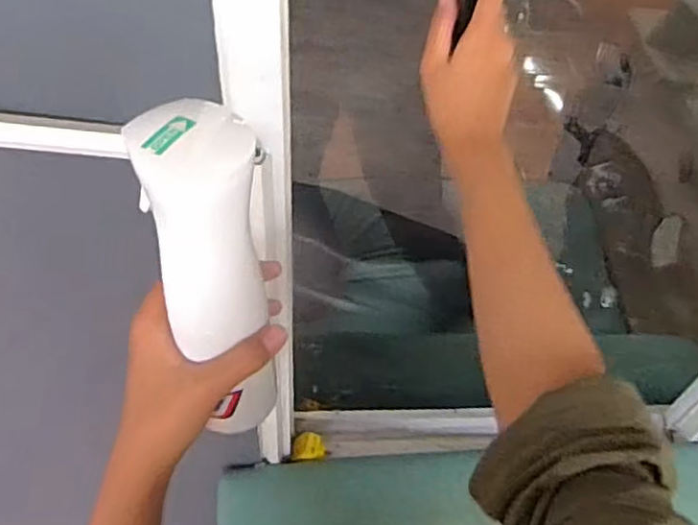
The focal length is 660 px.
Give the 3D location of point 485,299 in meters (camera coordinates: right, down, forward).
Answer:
(0.092, 0.025, 0.447)

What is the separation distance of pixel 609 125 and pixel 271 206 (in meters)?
1.52

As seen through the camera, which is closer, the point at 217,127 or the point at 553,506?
the point at 217,127

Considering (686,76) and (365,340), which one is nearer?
(686,76)

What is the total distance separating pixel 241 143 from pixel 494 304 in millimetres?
227

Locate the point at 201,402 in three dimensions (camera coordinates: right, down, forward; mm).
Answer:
(-77, 73, 349)

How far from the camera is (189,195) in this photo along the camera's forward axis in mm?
288

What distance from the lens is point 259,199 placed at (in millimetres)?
614

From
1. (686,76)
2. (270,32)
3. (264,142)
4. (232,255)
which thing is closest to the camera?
(232,255)

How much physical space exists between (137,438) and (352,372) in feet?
6.24

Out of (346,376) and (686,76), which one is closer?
(686,76)

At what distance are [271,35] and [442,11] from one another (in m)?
0.13

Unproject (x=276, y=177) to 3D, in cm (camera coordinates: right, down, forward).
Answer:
(-6.8, -8.0, 62.0)

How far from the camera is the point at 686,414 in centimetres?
119.9

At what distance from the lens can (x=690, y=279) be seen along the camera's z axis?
60.93 inches

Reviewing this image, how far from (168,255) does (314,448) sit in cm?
90.4

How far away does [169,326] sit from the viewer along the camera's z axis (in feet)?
1.18

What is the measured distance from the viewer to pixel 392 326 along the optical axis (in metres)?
2.14

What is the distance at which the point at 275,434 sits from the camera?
3.534ft

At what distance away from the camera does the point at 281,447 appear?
1129 mm

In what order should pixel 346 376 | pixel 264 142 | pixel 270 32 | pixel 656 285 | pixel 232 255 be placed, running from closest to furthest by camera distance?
pixel 232 255
pixel 270 32
pixel 264 142
pixel 656 285
pixel 346 376

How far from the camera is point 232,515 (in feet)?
3.77

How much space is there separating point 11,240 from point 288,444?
42.65 inches
